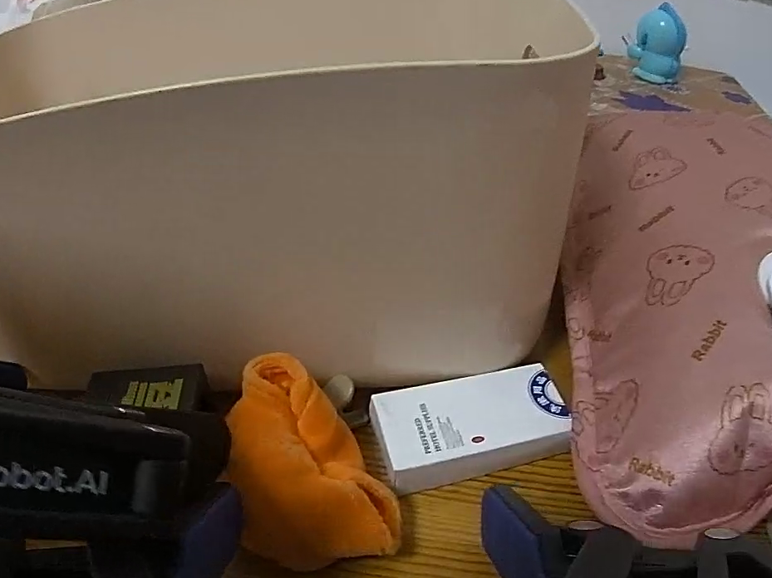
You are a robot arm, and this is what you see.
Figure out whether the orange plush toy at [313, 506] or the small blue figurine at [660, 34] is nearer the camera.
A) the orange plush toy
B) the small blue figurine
A
